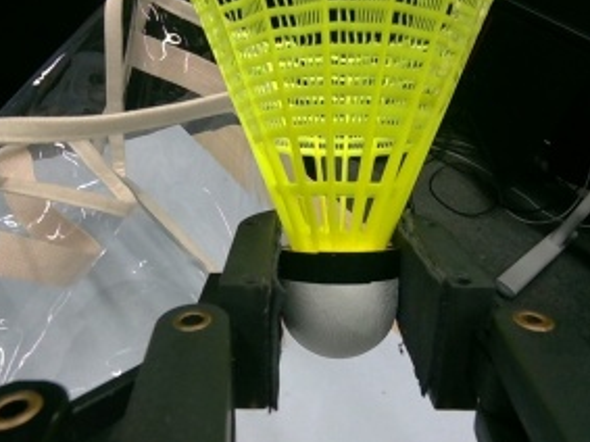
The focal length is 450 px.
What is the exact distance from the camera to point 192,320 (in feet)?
0.233

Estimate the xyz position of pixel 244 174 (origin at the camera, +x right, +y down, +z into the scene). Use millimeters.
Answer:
(-54, -51, 491)

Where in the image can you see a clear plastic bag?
(55, 247)

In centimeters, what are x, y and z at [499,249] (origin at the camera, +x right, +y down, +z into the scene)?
(67.3, 9.3, 147.9)

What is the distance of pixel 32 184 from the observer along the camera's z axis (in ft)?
0.888

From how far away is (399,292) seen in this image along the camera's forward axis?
0.094 metres

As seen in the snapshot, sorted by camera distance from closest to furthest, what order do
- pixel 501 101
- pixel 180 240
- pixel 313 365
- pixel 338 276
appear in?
1. pixel 338 276
2. pixel 313 365
3. pixel 180 240
4. pixel 501 101

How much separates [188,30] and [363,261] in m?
0.297

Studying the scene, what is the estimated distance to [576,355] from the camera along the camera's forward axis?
0.061 metres

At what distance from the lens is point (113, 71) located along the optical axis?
319mm

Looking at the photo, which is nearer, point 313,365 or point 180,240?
point 313,365

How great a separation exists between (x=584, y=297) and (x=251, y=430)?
56.49 inches

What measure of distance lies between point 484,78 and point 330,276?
1.797 meters

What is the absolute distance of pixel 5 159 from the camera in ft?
0.991

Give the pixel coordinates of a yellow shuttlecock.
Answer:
(338, 109)

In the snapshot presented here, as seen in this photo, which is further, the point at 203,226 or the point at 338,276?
the point at 203,226

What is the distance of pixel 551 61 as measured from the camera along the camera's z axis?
1.372 meters

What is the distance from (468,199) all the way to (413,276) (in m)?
1.671

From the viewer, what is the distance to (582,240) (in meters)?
1.587
